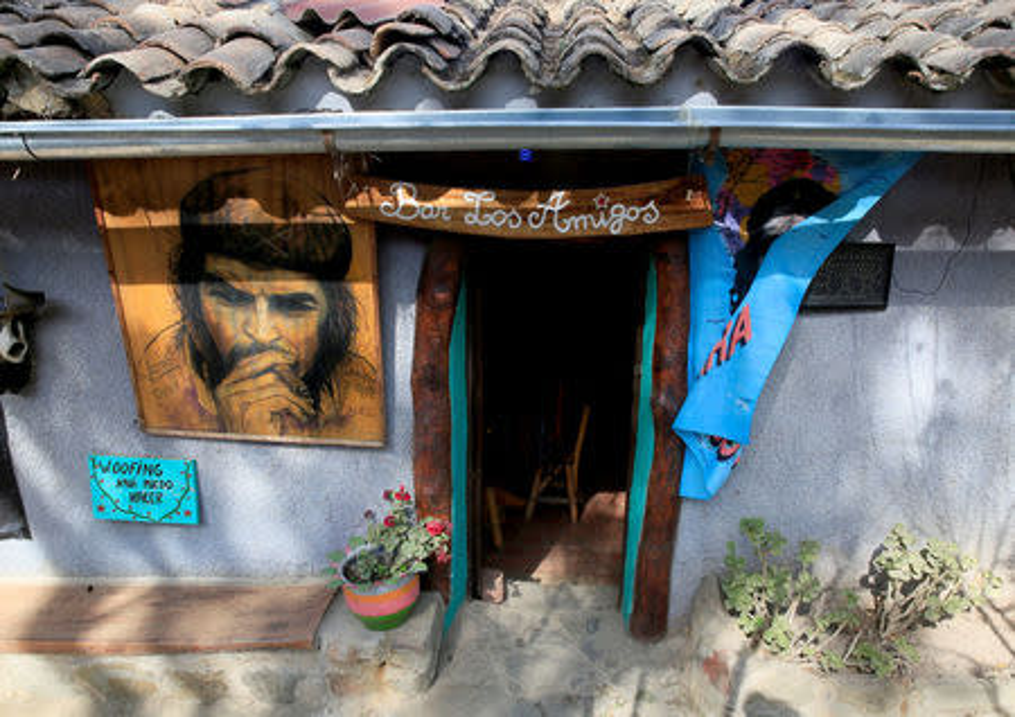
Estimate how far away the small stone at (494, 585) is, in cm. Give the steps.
Endpoints: (491, 568), (491, 603)
True size ≈ 25.1 cm
Apparent size = 603 − 568 = 35 px
Focal length ≈ 620 px
Distance from the camera = focal length × true size / apparent size = 620 × 25.1 / 35 = 444.6 cm
